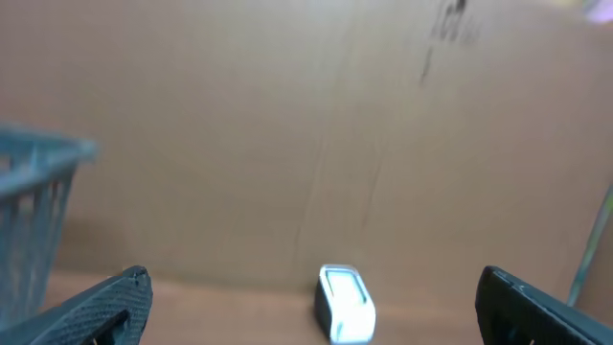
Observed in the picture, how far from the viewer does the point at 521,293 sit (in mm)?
71

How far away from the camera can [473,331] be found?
2.205 feet

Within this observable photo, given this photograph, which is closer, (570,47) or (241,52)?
(241,52)

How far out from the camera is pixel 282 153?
64.3 cm

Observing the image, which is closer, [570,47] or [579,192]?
[570,47]

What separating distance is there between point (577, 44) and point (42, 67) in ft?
3.719

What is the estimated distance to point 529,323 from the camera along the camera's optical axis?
0.216ft

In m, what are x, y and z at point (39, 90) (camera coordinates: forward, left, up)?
(0.537, 0.468, 0.145)

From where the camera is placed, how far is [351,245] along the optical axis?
2.338ft

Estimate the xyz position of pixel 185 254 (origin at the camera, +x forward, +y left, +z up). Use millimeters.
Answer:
(638, 252, -167)

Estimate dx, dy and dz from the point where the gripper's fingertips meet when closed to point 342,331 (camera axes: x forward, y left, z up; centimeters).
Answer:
(44.7, -6.1, -24.2)

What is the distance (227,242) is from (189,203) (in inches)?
4.47

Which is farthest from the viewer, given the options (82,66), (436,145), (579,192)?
(579,192)

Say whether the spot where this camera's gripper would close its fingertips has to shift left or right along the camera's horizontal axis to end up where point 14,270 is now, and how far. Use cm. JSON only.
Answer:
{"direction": "left", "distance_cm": 27.4}

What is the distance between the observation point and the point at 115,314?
0.257ft

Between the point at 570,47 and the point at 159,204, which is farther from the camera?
the point at 570,47

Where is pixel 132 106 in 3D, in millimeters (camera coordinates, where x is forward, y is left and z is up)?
(572, 324, 123)

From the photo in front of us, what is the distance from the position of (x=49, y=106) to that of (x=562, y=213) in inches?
47.12

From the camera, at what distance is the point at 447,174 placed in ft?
2.406

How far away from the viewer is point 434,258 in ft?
2.508

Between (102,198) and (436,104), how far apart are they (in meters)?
0.718

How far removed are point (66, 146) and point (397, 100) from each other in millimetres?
590

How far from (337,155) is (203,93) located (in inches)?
11.68

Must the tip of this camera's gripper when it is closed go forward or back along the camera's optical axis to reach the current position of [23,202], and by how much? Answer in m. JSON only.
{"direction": "forward", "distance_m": 0.165}

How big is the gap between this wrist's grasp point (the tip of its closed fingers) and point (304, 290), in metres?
0.641

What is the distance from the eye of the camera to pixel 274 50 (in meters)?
0.605

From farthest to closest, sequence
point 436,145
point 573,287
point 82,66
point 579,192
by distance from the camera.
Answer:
point 573,287 > point 579,192 > point 436,145 > point 82,66
